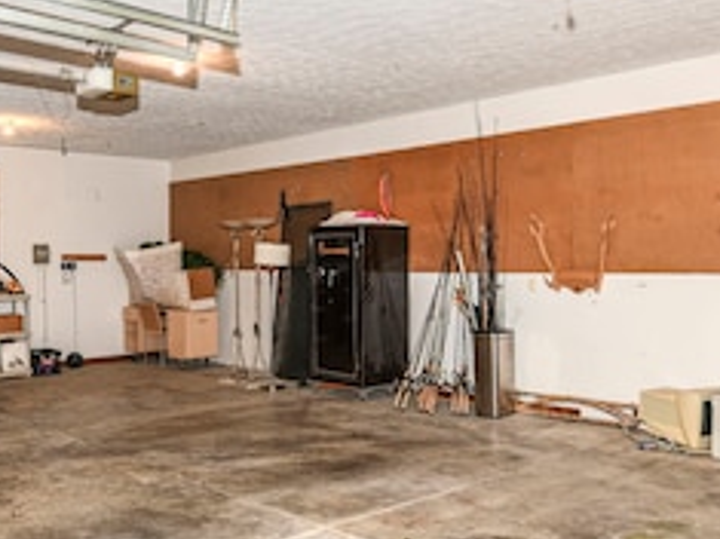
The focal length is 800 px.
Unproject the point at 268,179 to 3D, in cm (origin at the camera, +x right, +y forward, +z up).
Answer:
(-110, 902, 106)

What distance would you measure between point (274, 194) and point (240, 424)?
3.52 m

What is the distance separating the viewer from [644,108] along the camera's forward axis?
6.02 meters

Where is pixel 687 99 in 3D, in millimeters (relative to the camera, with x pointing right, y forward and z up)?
(2268, 5818, 1220)

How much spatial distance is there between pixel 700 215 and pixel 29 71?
15.7ft

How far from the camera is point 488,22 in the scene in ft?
15.3

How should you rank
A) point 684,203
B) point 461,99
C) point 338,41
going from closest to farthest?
point 338,41 → point 684,203 → point 461,99

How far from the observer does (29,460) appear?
15.8 feet

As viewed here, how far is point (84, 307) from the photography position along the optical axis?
9560 mm

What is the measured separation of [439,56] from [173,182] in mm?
5785

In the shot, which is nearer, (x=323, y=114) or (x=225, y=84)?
(x=225, y=84)

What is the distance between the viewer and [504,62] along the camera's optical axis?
567 cm

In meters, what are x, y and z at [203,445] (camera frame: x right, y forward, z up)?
(-1.08, 5.33, -1.17)

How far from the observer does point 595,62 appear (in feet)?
18.9

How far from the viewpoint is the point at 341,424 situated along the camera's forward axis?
615 cm

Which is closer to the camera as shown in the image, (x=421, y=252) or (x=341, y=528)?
(x=341, y=528)

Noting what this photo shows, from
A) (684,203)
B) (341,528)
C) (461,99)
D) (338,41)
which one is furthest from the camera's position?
(461,99)

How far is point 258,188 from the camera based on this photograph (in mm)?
9145

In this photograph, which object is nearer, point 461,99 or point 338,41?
point 338,41

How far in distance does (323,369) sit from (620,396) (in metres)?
2.72

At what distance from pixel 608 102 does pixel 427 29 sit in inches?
82.0

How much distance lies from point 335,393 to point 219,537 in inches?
158

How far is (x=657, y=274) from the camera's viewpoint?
6027 millimetres
